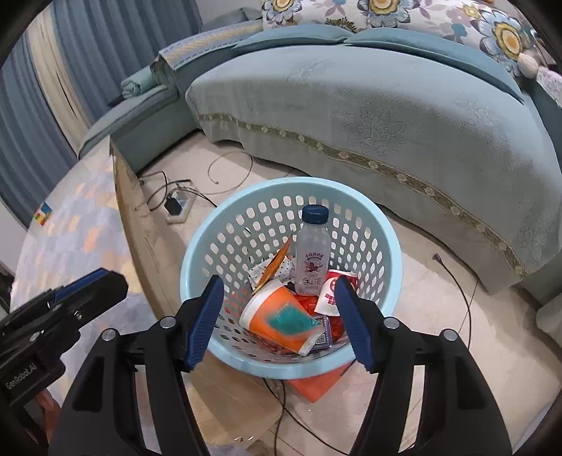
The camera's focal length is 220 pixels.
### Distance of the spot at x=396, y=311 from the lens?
The camera is separated from the spot at x=396, y=311 by 0.460 m.

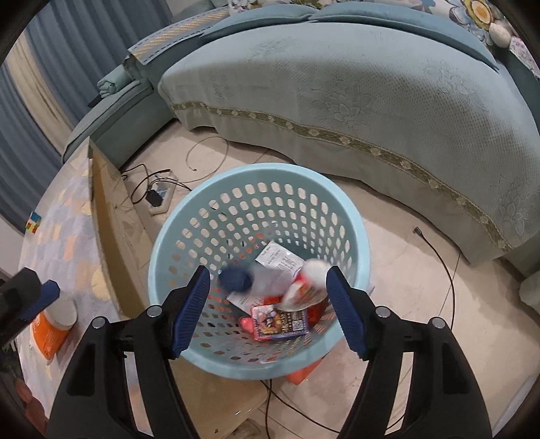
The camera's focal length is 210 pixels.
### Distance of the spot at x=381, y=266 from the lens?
The camera is separated from the spot at x=381, y=266 by 0.474 m.

